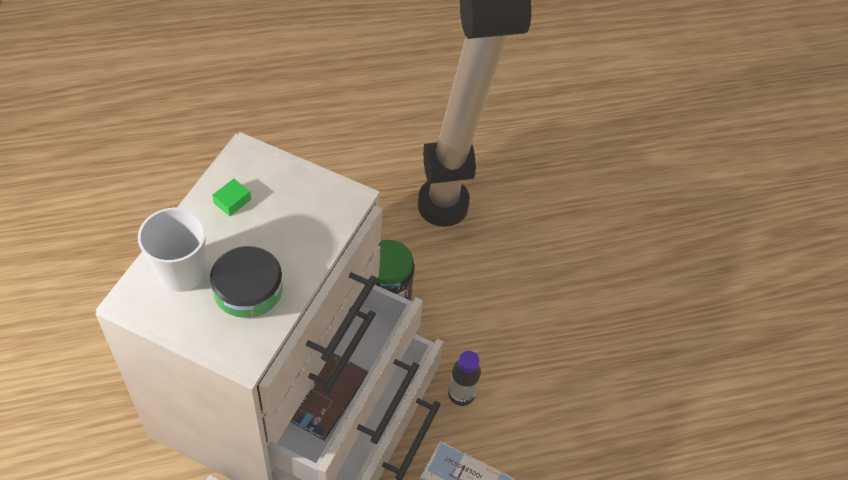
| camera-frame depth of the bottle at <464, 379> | 1.45m |
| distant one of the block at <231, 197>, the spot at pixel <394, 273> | the spot at pixel <394, 273> |
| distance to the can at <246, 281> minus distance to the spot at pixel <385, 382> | -0.25m |
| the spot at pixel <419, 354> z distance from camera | 1.53m |
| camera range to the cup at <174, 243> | 1.19m |
